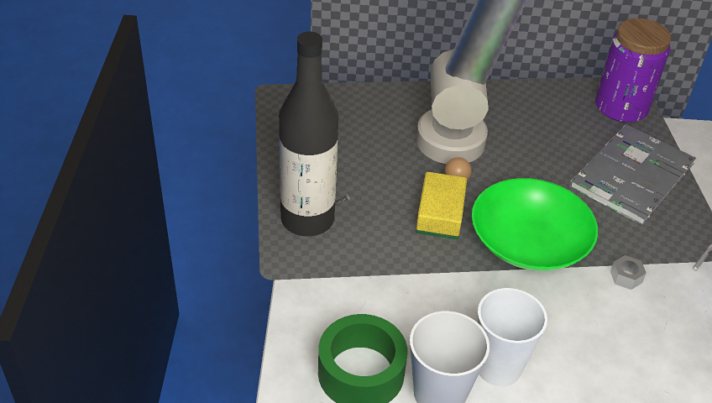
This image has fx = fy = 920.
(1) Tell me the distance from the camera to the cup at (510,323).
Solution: 1.12 m
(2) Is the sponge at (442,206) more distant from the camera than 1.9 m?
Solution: no
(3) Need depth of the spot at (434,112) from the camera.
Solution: 1.33 m
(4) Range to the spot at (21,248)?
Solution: 2.05 m
